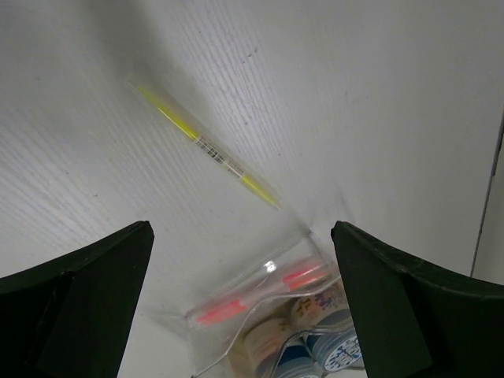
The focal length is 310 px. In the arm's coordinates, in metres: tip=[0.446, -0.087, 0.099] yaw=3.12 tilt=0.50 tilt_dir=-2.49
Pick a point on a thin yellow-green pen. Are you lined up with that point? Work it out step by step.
Thin yellow-green pen: at (209, 146)
Spot straight below the gripper: (197, 155)
Offset right in the image ≈ 0.009 m
Offset up in the image ≈ 0.005 m
Image right, in the arm's axes = (cos(yaw), sin(yaw)) = (cos(3.12), sin(3.12)) = (-1.000, 0.022)
Image up, in the arm's axes = (-sin(yaw), cos(yaw)) = (-0.022, -1.000)
Move = offset right × image right + offset up × image up = 0.009 × (-1.000, 0.022) + 0.005 × (-0.022, -1.000) = (-0.009, -0.005) m
Goal = tip + move = (0.446, -0.087) + (-0.009, -0.005) = (0.437, -0.092) m
Length of the move = √((-0.009)² + (-0.005)²) = 0.010 m
Lined up (within 0.02 m)? 0.010 < 0.02, so yes
